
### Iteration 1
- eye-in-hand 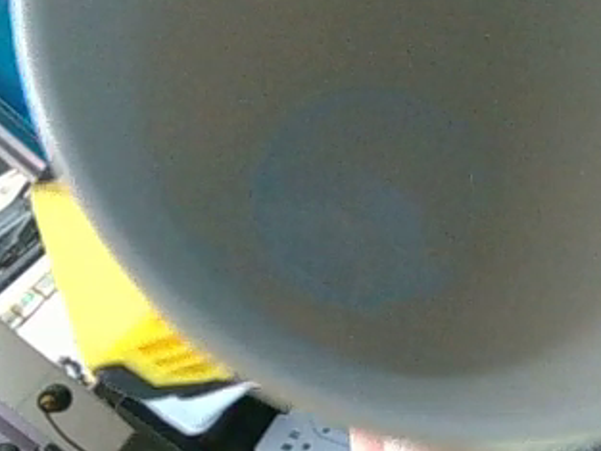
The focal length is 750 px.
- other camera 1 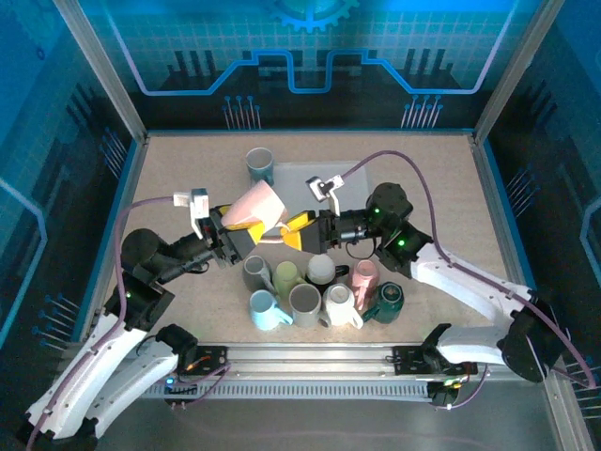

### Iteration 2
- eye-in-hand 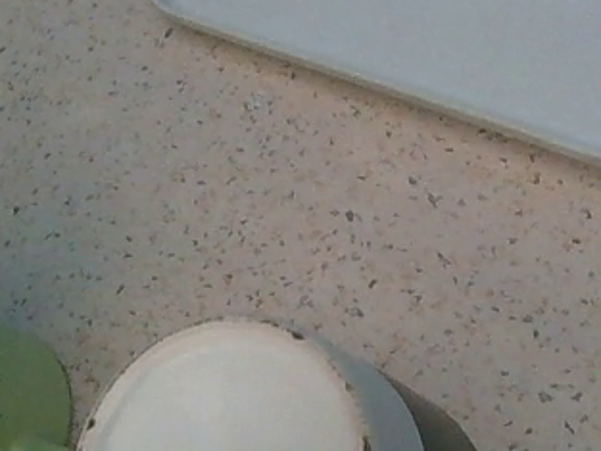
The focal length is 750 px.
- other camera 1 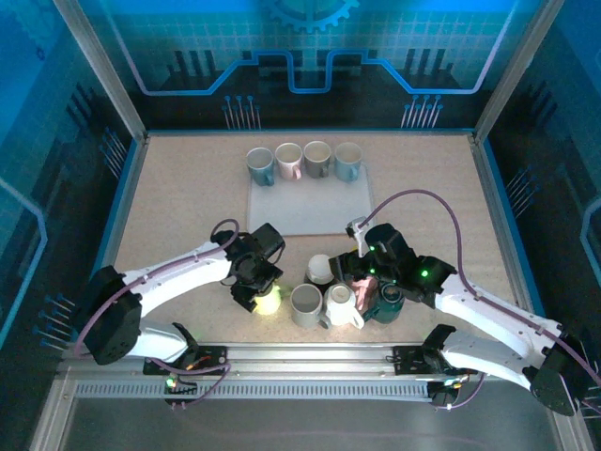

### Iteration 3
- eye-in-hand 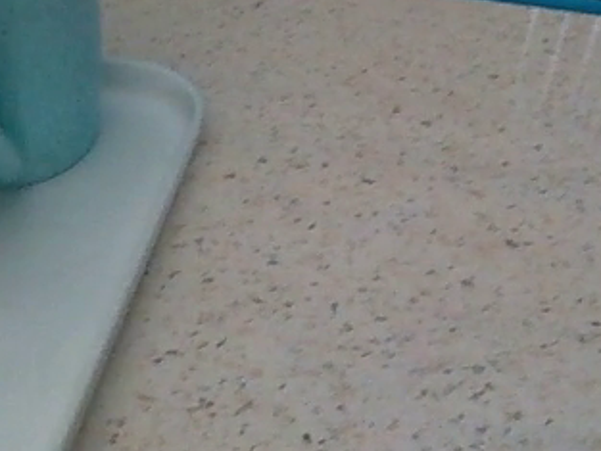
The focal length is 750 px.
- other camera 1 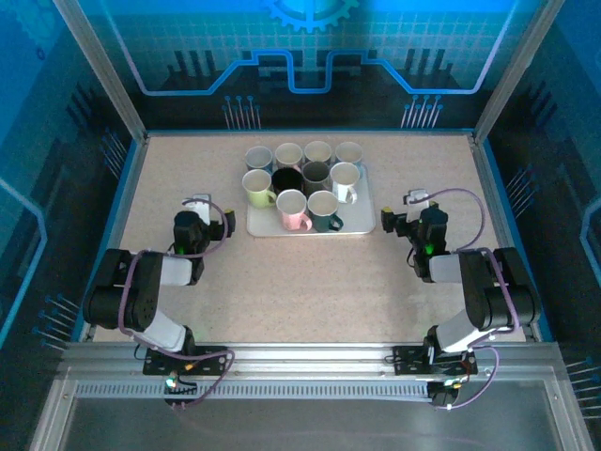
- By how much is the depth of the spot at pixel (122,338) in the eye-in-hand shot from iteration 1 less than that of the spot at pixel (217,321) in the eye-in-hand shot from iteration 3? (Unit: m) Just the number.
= 0.109
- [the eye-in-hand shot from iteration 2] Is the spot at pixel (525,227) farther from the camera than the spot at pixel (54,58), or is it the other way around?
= spot at pixel (54,58)
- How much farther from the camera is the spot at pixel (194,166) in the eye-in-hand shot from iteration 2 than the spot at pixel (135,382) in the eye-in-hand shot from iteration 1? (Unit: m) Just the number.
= 0.169
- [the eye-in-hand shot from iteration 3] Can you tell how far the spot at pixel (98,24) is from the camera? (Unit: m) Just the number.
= 0.263
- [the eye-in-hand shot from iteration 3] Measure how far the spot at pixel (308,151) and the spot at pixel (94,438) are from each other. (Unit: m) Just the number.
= 0.140
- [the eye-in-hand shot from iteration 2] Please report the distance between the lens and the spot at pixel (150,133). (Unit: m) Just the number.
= 0.333
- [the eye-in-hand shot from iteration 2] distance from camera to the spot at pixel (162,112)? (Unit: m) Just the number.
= 0.336
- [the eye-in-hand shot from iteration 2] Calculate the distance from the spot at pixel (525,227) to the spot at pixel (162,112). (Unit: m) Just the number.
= 0.166
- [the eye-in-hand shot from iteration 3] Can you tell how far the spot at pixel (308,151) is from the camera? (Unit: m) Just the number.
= 0.293
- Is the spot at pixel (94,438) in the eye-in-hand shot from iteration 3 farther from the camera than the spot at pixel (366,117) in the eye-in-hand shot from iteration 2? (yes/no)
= No.
